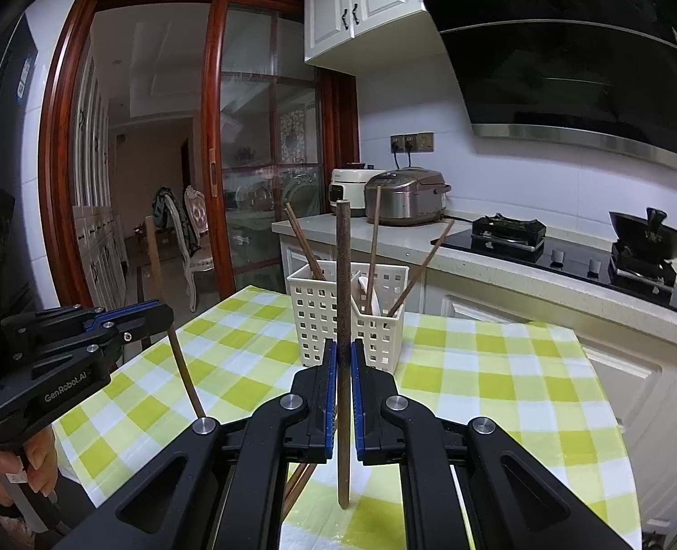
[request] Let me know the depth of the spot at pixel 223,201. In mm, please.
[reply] 1164 mm
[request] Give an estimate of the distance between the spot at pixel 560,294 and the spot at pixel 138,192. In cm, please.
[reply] 562.3 cm
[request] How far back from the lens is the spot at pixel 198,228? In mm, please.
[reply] 2922 mm
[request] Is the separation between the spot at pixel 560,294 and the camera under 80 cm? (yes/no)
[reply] yes
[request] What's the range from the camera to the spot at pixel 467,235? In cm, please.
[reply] 79.6 cm
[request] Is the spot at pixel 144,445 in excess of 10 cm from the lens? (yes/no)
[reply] yes
